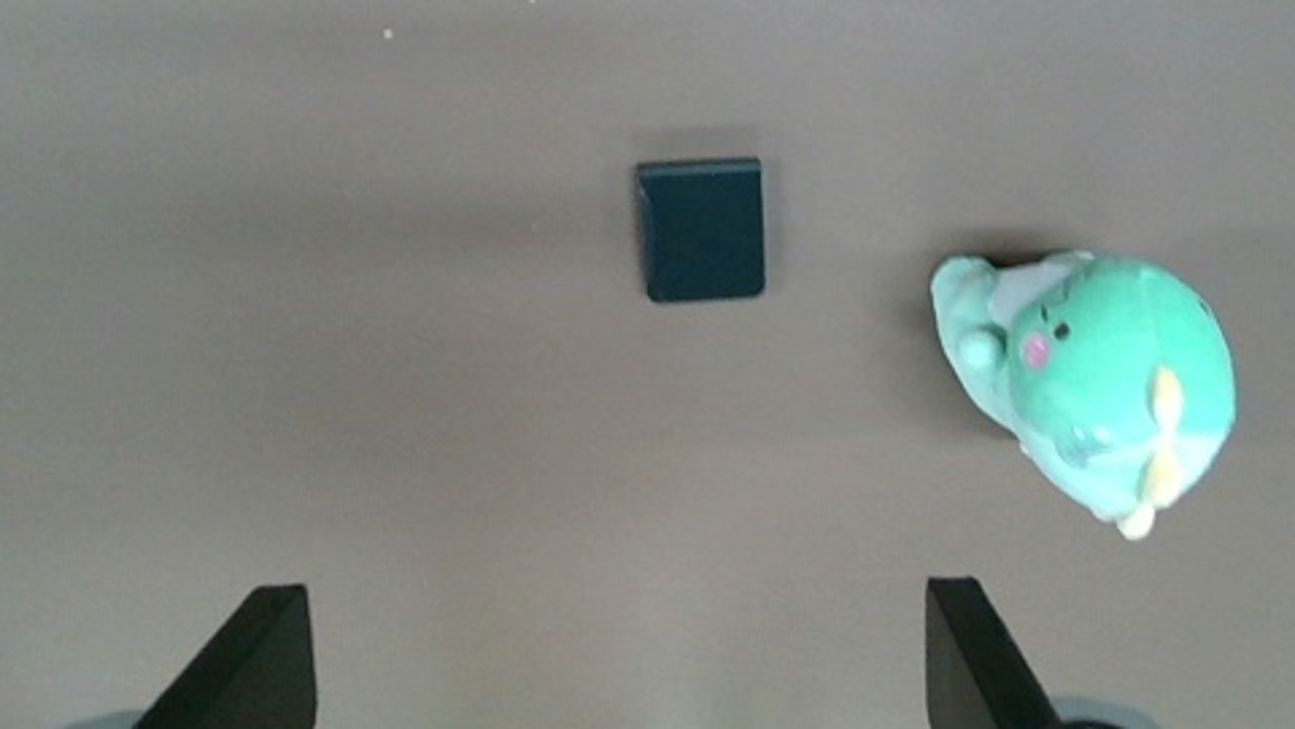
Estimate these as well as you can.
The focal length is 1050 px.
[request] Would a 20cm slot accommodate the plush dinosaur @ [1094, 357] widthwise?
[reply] yes
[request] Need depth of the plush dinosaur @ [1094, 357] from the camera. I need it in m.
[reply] 0.475m.
